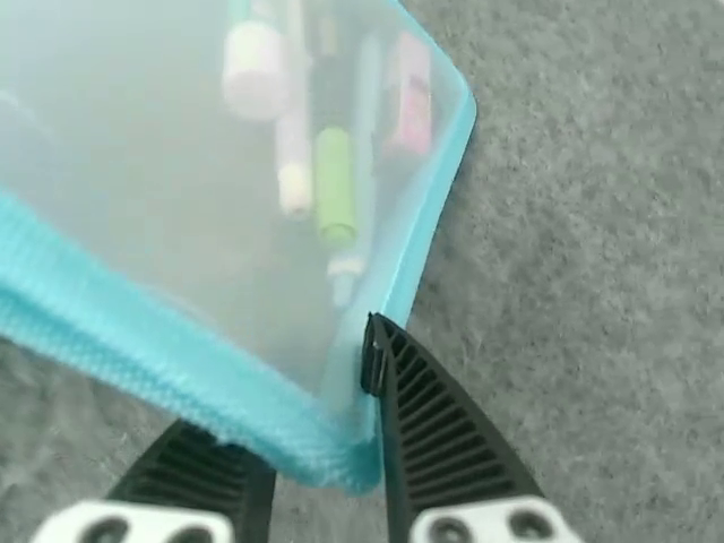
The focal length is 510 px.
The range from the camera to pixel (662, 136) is 25 cm.
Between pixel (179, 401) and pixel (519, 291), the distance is 17 cm.
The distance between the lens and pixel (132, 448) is 18 cm.
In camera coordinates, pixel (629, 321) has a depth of 23 cm.
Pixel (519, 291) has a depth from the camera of 22 cm.
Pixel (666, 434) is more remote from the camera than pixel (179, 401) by 14 cm.
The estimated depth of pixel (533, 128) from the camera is 24 cm.
